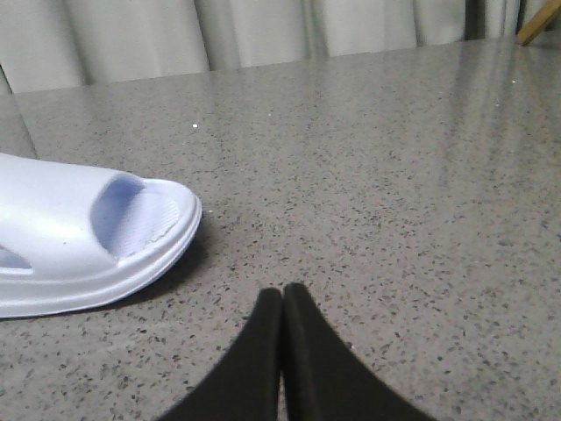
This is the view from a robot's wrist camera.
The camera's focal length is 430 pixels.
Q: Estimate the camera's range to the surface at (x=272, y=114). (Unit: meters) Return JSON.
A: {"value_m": 0.421}
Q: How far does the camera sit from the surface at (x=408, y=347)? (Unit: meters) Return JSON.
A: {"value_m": 0.173}
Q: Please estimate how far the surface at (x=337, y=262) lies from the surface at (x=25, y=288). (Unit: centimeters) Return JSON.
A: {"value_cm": 14.9}
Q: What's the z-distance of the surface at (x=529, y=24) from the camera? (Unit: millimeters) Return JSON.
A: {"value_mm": 546}
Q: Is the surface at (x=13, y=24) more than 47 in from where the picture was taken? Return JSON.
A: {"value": false}
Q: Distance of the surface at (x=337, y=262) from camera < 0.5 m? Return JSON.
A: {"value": true}
